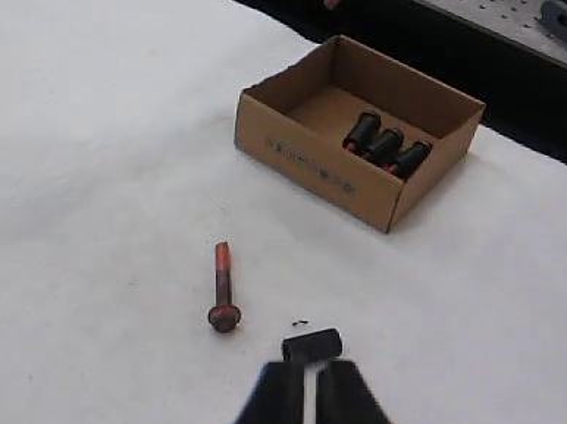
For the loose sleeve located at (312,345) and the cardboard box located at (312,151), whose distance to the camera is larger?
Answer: cardboard box
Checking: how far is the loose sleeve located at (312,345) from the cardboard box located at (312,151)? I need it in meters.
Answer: 0.165
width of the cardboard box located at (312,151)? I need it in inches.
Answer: 6.7
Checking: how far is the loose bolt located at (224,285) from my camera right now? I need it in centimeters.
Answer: 47.1
